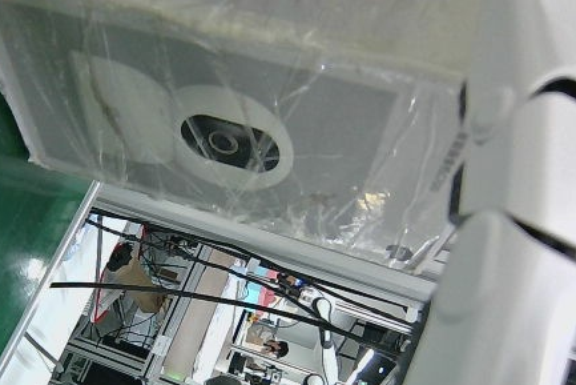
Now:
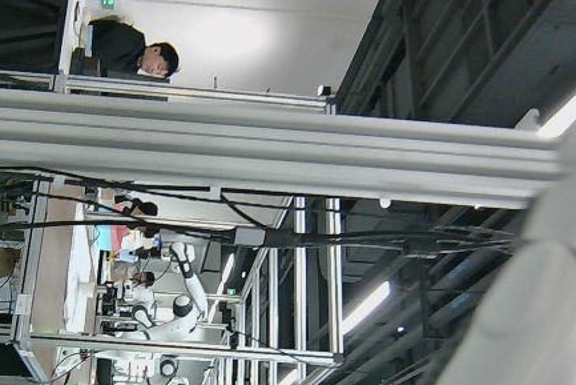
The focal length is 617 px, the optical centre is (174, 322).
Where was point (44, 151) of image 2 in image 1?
[249, 232]
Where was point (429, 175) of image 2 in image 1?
out of view
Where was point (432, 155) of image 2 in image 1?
out of view
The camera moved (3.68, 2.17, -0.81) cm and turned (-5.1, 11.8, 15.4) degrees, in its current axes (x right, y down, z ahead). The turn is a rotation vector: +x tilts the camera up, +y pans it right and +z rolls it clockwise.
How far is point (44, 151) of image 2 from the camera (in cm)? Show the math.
In image 1: (249, 232)
Lens distortion: small
Without the rotation = (249, 232) rotated by (5.1, -11.8, -15.4) degrees = (88, 176)
Disparity in x = 88 - 44 = 44 px
Pixels from centre = 88 - 174 = -86 px
Depth = (focal length * move right - pixels from centre * move ahead) / disparity = (617 * 3.68 - (-86) * (-0.81)) / 44 = (2270.56 - 69.66) / 44 = 2200.9 / 44 = 50.0 cm
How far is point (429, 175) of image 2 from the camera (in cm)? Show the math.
In image 1: out of view, so can't triangulate
Depth ≈ 51.4 cm
